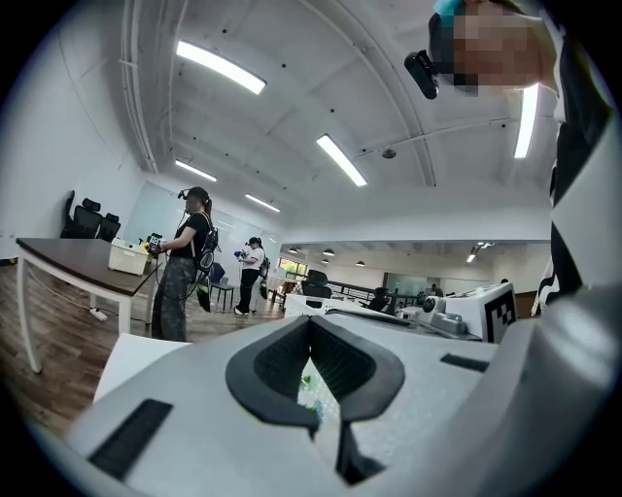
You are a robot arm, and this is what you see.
Q: is point (x=372, y=240) further away than 5 meters from cam
Return a boolean.
A: false
Q: Is point (x=433, y=268) nearer the camera than point (x=359, y=162), or is it the reverse?
A: point (x=359, y=162)
Q: Camera-wise, point (x=296, y=154) or point (x=325, y=280), which is closer?
A: point (x=325, y=280)
Q: What's the range from the camera to point (x=221, y=294) in m? Round it. Digits only.
A: 3.3
Q: Tell me the distance between the camera and point (x=204, y=150). Report lengths in m. Round it. Digits only.
A: 3.2
Q: How far is it from point (x=359, y=162) over to point (x=296, y=154) in m? Round it. Digits only.
A: 1.5
Q: Give the 3D distance separating point (x=221, y=294) and point (x=204, y=150). Report lengths in m. Round it. Digits only.
A: 4.0
